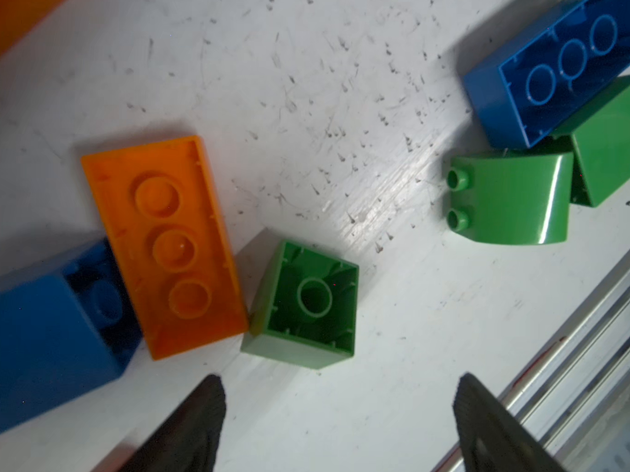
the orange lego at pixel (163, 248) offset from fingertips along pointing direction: 0.9 inches
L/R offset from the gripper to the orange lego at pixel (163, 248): left by 2.1 inches
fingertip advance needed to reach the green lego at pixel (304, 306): 0.8 inches
